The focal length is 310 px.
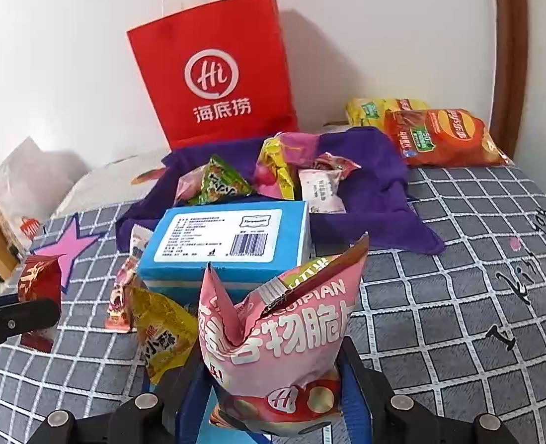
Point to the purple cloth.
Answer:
[373,206]

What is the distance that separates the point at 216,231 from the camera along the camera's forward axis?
277 millimetres

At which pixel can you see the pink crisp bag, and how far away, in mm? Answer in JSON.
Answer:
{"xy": [283, 325], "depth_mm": 82}

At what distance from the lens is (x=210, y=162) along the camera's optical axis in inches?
14.79

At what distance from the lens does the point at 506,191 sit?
0.349m

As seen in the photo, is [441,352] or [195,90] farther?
[195,90]

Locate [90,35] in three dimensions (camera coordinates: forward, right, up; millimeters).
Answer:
(464, -372, 406)

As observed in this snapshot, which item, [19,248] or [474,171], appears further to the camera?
[19,248]

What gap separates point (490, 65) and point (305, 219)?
0.607 m

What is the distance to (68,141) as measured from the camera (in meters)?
0.617

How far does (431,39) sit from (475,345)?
567mm

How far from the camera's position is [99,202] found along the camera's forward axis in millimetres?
506

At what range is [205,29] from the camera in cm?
38.2

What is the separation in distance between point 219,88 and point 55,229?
38.4cm

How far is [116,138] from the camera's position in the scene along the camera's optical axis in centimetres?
62.4

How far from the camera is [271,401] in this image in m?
0.085

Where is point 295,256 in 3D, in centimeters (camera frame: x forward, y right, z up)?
(24.1, 1.8, -2.7)

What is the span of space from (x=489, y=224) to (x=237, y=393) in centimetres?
35.3
